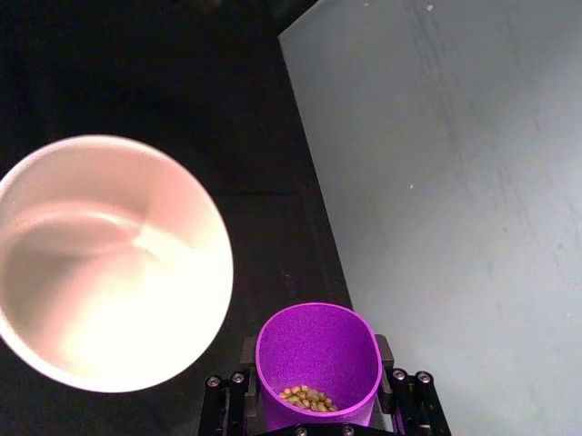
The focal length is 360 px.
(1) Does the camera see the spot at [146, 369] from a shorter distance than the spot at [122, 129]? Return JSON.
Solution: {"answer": true}
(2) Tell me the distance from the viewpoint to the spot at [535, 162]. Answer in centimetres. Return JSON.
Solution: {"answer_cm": 59.9}
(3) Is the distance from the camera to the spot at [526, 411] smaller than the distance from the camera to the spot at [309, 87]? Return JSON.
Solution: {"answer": true}
